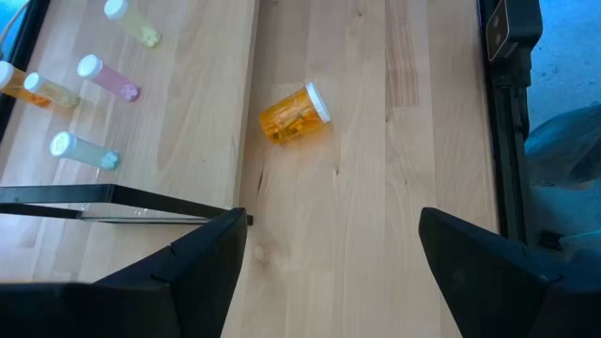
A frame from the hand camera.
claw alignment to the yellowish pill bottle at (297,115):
17 mm to the left, 3 mm up
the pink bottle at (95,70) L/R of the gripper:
left
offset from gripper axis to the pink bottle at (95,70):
234 mm to the left, 47 mm up
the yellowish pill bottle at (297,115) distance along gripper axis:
218 mm
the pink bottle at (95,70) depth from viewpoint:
323 mm
